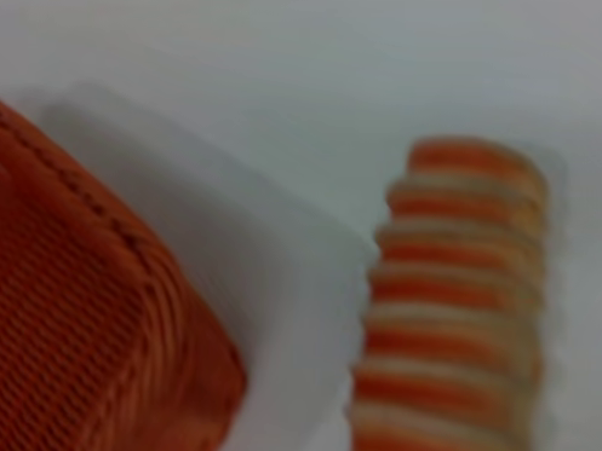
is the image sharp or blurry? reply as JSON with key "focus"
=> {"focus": "blurry"}
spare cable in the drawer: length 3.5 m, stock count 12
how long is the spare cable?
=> The spare cable is 3.5 m long.
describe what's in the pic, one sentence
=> A textured red-orange object sits at the left and a ridged orange-and-beige item lies at the right on a plain pale surface.
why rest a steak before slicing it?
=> Resting helps the meat hold on to its juices when you cut it.
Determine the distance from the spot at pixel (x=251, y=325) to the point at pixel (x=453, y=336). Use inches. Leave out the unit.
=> 4.8
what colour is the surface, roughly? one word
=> White
